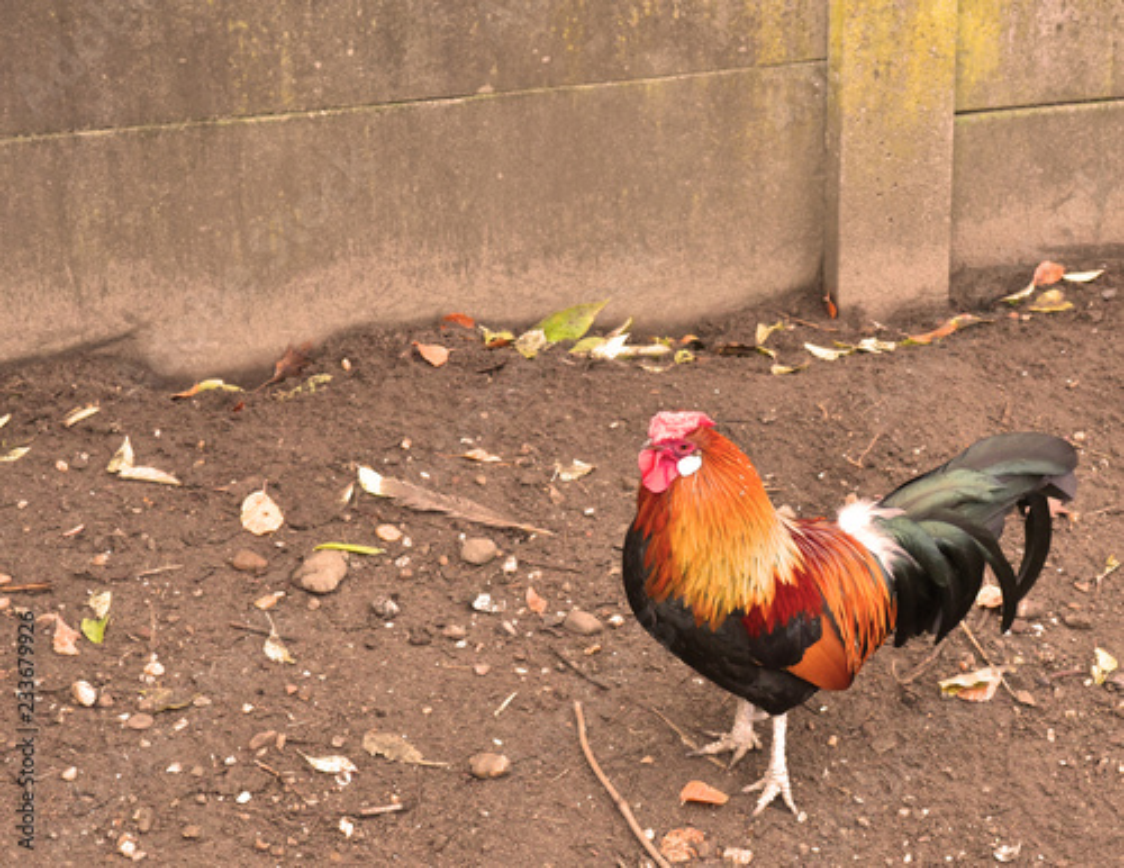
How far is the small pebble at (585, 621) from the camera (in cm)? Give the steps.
Opposite edges: (564, 617), (603, 629)
True size ≈ 11.9 cm
Size in pixels = √((603 - 564)² + (629 - 617)²) = 41 px
Focal length ≈ 1260 px
Distance = focal length × true size / size in pixels = 1260 × 11.9 / 41 = 365.7 cm
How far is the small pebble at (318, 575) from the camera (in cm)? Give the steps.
Opposite edges: (294, 572), (347, 572)
True size ≈ 16.1 cm
Size in pixels = 347 - 294 = 53 px
Distance = focal length × true size / size in pixels = 1260 × 16.1 / 53 = 382.8 cm
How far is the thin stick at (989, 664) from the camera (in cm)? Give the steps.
Opposite edges: (960, 624), (1018, 699)
True size ≈ 27.8 cm
Size in pixels = √((1018 - 960)² + (699 - 624)²) = 95 px
Distance = focal length × true size / size in pixels = 1260 × 27.8 / 95 = 368.7 cm
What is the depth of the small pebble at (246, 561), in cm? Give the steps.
Opposite edges: (231, 557), (267, 565)
True size ≈ 11.2 cm
Size in pixels = √((267 - 231)² + (565 - 557)²) = 37 px
Distance = focal length × true size / size in pixels = 1260 × 11.2 / 37 = 381.4 cm
